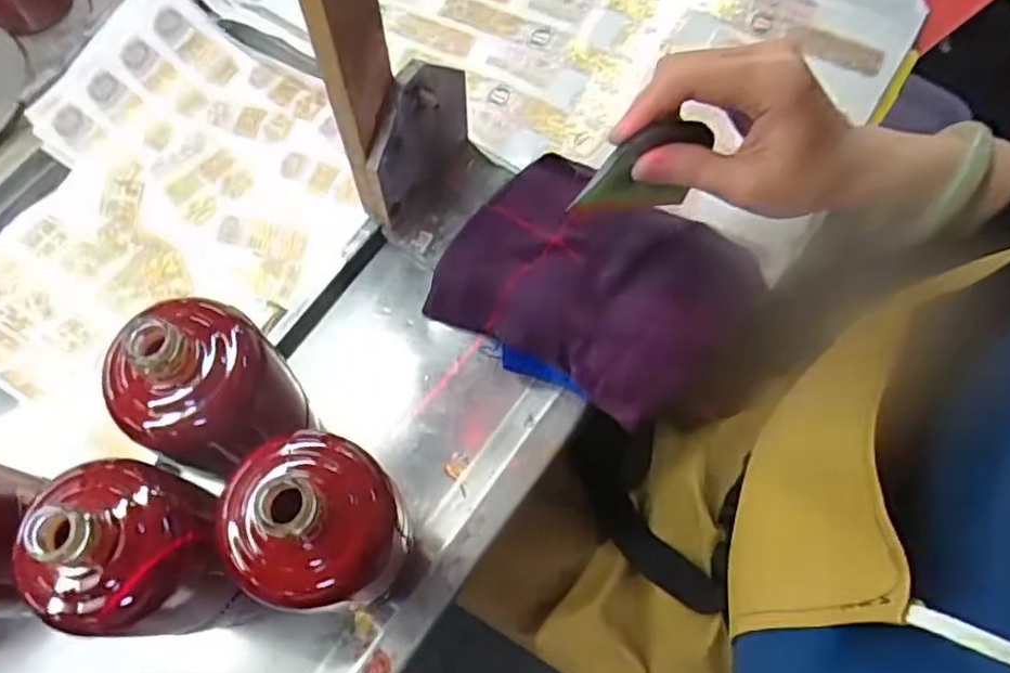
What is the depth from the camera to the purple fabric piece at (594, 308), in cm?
47.2
